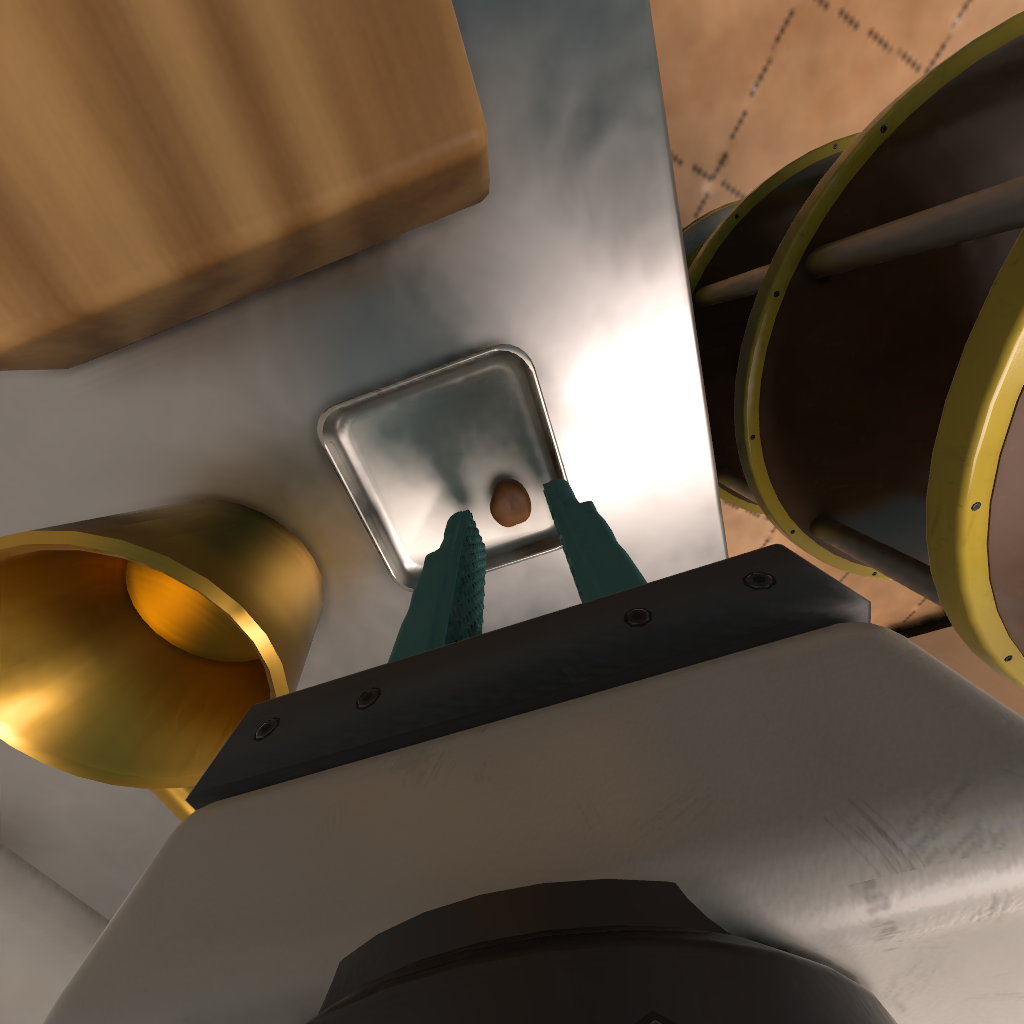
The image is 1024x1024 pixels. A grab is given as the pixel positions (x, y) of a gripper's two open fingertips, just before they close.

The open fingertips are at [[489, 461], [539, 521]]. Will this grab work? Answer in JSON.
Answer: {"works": true}

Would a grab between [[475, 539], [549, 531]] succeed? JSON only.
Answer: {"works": false, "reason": "misses"}

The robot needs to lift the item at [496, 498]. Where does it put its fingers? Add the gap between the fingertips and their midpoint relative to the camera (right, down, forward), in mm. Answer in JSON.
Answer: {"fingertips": [[470, 499], [547, 492]], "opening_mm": 43, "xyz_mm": [-2, -9, 216]}

